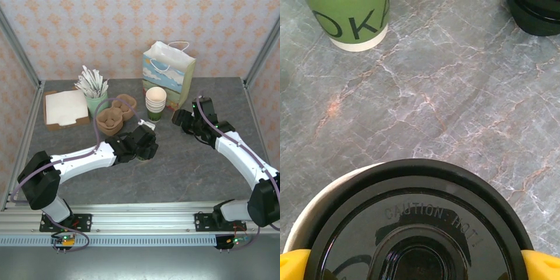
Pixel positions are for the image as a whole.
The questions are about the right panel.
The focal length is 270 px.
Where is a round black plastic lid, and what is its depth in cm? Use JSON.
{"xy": [416, 239], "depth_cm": 8.5}
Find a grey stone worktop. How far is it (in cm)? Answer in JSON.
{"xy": [483, 102], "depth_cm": 24.1}
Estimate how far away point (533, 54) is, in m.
0.25
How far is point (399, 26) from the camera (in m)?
0.26
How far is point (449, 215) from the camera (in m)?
0.09
